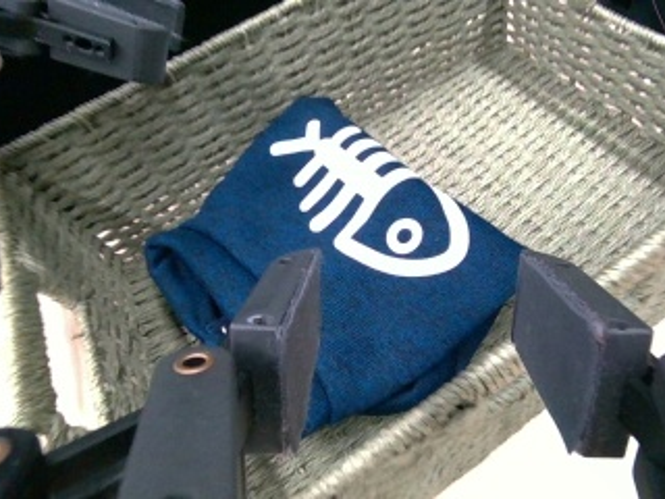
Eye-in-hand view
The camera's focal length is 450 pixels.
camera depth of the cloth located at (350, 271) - 0.25 meters
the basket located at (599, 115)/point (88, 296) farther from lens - the basket located at (599, 115)
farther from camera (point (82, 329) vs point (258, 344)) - point (82, 329)
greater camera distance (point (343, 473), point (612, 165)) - point (612, 165)
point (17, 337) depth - 0.20 meters
